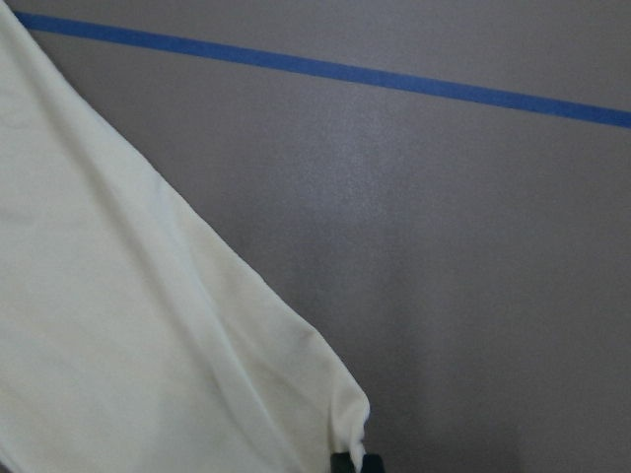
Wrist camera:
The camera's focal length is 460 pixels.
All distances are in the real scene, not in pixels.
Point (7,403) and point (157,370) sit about 5.6 centimeters from each other.
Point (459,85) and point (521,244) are 9.3 centimeters apart.
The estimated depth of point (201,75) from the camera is 24.1 centimeters.
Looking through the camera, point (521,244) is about 20.7 centimeters away.
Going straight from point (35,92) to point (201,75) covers 8.1 centimeters.
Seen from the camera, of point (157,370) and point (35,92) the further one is point (35,92).
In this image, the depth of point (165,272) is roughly 18.9 centimeters.
